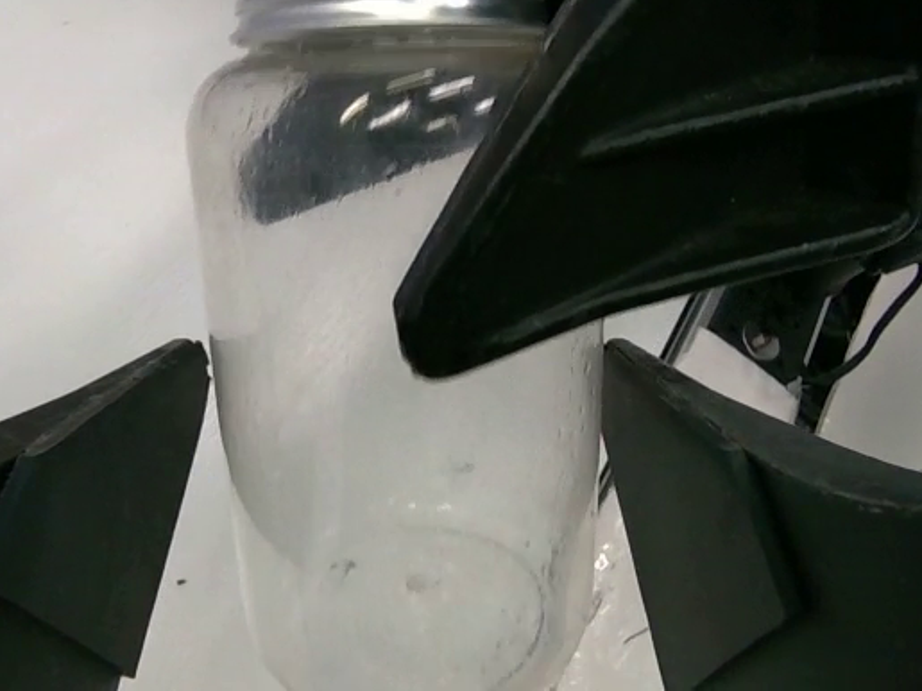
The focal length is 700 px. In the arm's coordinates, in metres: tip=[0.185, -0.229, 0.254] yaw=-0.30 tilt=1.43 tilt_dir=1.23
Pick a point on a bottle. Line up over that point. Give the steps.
Bottle: at (357, 444)
Where the gripper would land: (400, 347)
Offset right in the picture ~ -0.010 m
Offset up in the picture ~ -0.025 m
Picture right, in the arm's axes = (cos(yaw), sin(yaw)) = (cos(-0.30), sin(-0.30)) = (0.955, -0.296)
Picture up, in the arm's axes = (-sin(yaw), cos(yaw)) = (0.296, 0.955)
Move = offset right * picture right + offset up * picture up = -0.010 * (0.955, -0.296) + (-0.025) * (0.296, 0.955) = (-0.017, -0.021) m
Goal = tip + move = (0.185, -0.229) + (-0.017, -0.021) = (0.168, -0.250) m
Distance to move = sqrt((-0.017)**2 + (-0.021)**2) = 0.027 m
Lined up before the move (within 0.02 m)? 0.027 >= 0.02, so no
